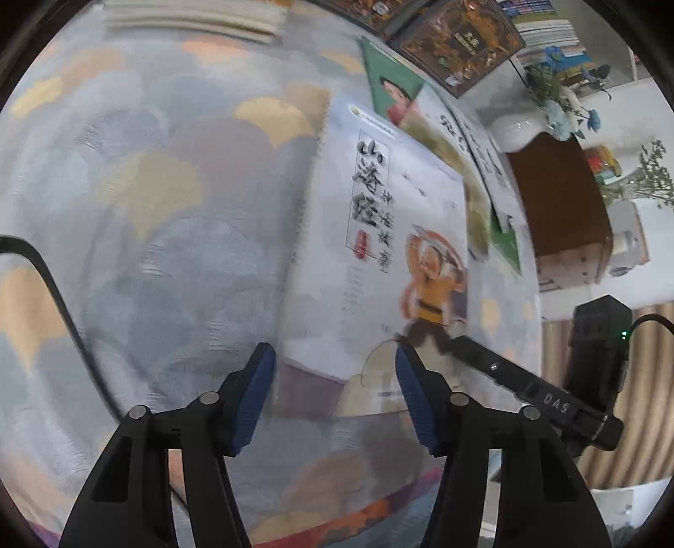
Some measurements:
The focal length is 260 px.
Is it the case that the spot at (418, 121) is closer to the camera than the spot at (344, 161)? Nope
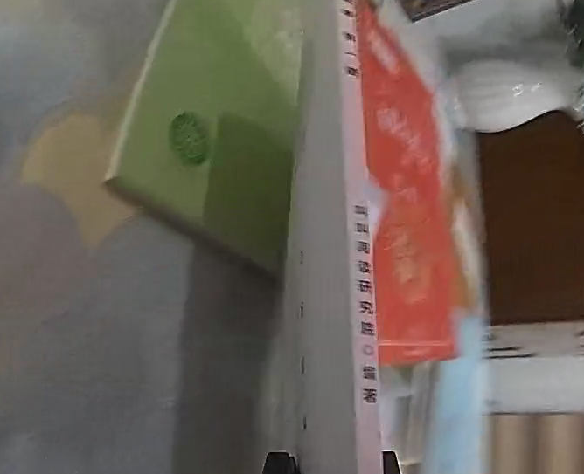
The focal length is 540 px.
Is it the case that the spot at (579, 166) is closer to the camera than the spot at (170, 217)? Nope
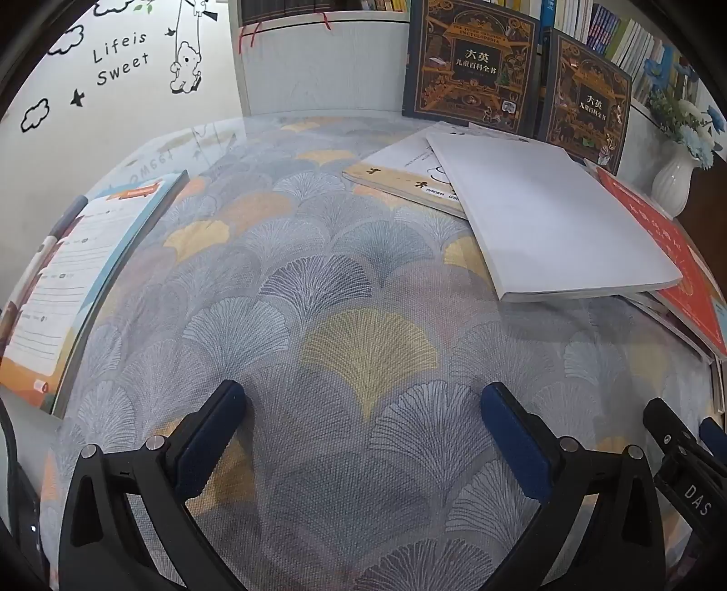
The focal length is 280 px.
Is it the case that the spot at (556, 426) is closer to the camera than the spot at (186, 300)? Yep
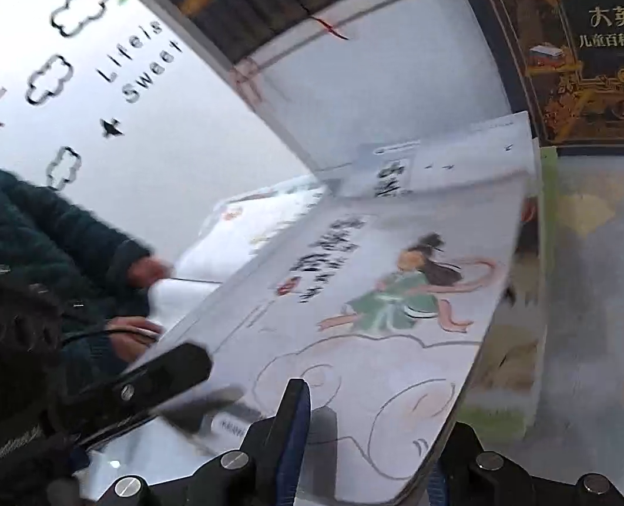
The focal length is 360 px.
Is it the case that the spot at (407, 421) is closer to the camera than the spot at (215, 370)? Yep
